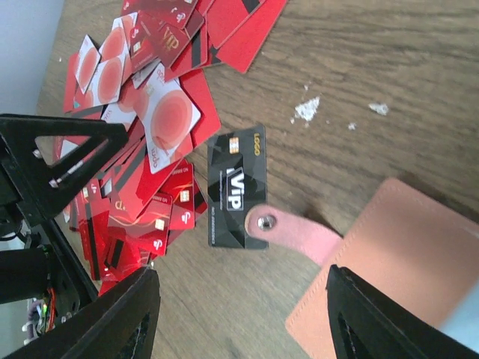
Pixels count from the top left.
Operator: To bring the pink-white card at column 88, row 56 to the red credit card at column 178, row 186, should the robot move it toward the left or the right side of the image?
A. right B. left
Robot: A.
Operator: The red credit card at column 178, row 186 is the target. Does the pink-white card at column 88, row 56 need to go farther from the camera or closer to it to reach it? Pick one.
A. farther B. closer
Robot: B.
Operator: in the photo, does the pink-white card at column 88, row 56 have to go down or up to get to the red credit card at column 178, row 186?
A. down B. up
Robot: A.
